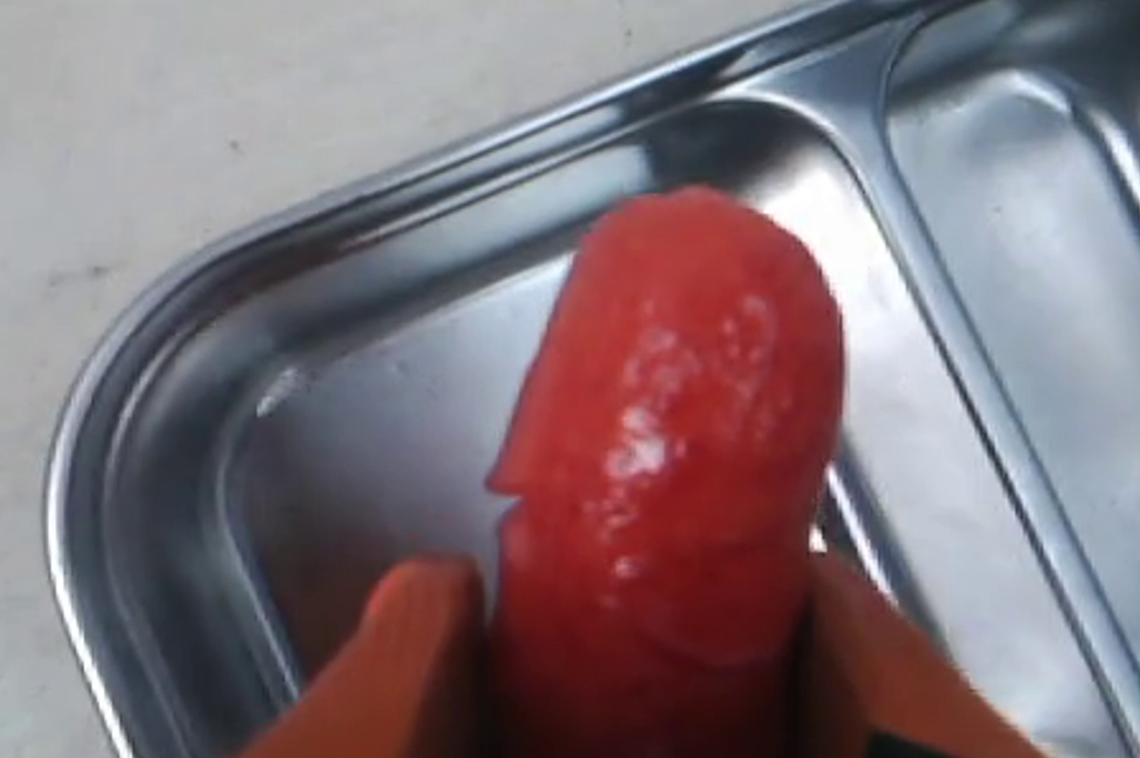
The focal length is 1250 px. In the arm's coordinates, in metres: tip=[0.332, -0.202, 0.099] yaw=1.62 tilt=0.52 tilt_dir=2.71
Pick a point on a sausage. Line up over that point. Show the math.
Sausage: pixel (673, 377)
Going straight down, the gripper lands at: (476, 554)
Offset right in the image ≈ -0.006 m, after correcting for the viewing angle (in raw pixels, the point is right of the landing spot)
Offset up in the image ≈ 0.025 m
Image right, in the arm's axes = (cos(yaw), sin(yaw)) = (cos(1.62), sin(1.62)) = (-0.049, 0.999)
Image up, in the arm's axes = (-sin(yaw), cos(yaw)) = (-0.999, -0.049)
Move = offset right * image right + offset up * image up = -0.006 * (-0.049, 0.999) + 0.025 * (-0.999, -0.049) = (-0.025, -0.007) m
Goal = tip + move = (0.332, -0.202) + (-0.025, -0.007) = (0.307, -0.209) m
Distance to move = sqrt((-0.025)^2 + (-0.007)^2) = 0.026 m
Lined up to begin with (within 0.02 m)? 0.026 >= 0.02, so no
